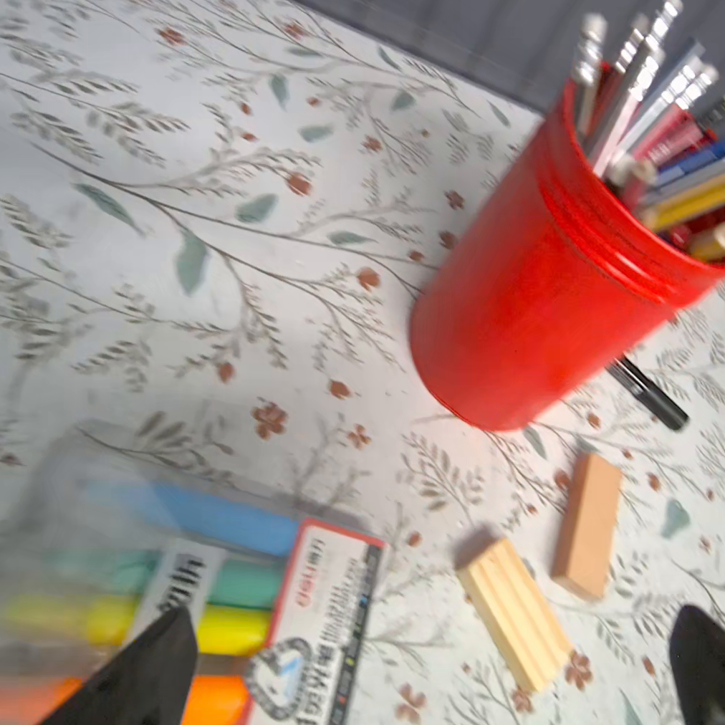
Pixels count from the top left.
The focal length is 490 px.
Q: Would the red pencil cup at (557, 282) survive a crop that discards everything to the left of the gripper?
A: Yes
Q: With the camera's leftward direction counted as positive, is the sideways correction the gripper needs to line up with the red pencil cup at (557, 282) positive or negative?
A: Negative
